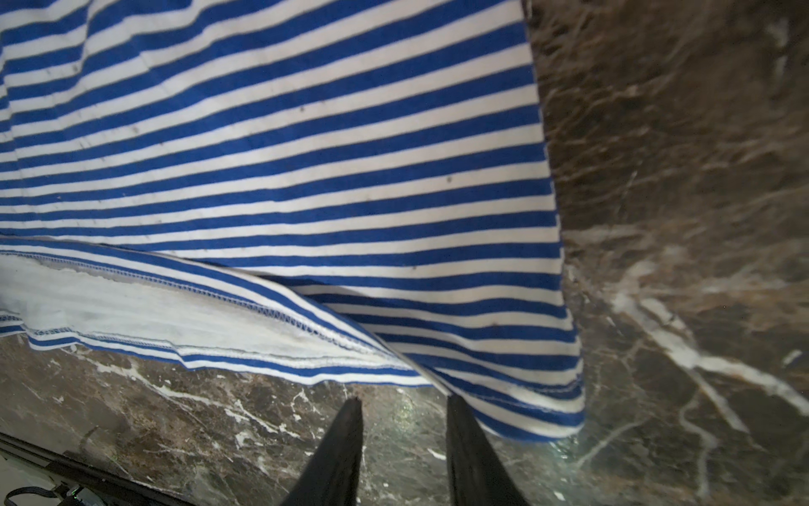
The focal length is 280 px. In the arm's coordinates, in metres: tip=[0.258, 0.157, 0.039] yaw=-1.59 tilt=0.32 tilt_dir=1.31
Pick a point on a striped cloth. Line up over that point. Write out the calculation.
Striped cloth: at (293, 159)
Going straight down, the gripper lands at: (424, 356)
Error right in the image ≈ -0.050 m
Error up in the image ≈ 0.073 m
Image right, in the arm's axes = (cos(yaw), sin(yaw)) = (cos(-1.59), sin(-1.59)) = (-0.019, -1.000)
Image up, in the arm's axes = (-sin(yaw), cos(yaw)) = (1.000, -0.019)
Move = error right * image right + error up * image up = -0.050 * (-0.019, -1.000) + 0.073 * (1.000, -0.019) = (0.074, 0.049) m
Goal = tip + move = (0.258, 0.157) + (0.074, 0.049) = (0.332, 0.206) m
Length of the move = sqrt(0.074^2 + 0.049^2) = 0.089 m
Lined up before the move (within 0.02 m)? 0.089 >= 0.02, so no
